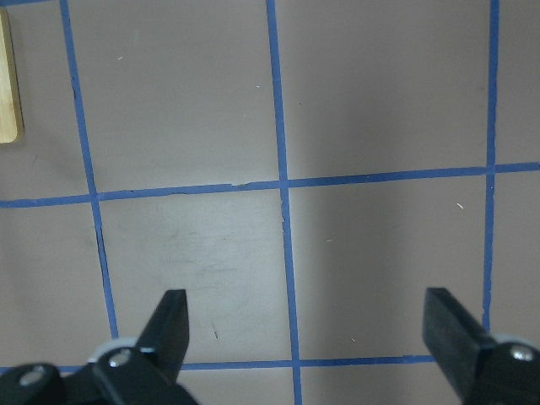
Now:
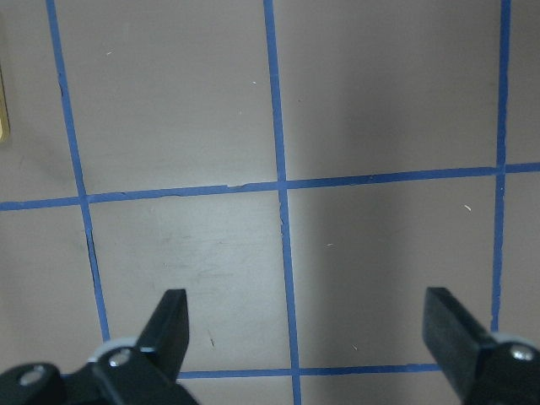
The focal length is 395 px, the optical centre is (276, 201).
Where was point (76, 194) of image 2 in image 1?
[87, 192]
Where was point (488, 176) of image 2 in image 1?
[479, 176]
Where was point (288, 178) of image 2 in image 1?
[289, 177]
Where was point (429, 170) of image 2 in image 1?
[423, 170]
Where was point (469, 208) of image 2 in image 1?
[461, 206]
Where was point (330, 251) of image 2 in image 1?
[329, 247]
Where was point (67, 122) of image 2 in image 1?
[79, 123]
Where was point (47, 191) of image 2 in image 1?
[59, 189]
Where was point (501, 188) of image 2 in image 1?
[491, 187]
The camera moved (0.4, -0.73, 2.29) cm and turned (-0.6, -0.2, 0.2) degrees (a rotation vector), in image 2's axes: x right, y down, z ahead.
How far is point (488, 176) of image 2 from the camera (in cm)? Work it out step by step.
In image 1: (479, 176)
Lens distortion: small
Corrected for the turn = (479, 176) rotated by (0.6, 0.2, -0.2) degrees = (481, 171)
Disparity in x = 481 - 488 = -7 px, too small to triangulate
Depth ≈ 43.2 cm
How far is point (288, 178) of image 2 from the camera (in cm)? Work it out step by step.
In image 1: (289, 177)
Lens distortion: small
Corrected for the turn = (289, 177) rotated by (0.6, 0.2, -0.2) degrees = (290, 173)
Disparity in y = 173 - 178 = -5 px, too small to triangulate
Depth ≈ 44.8 cm
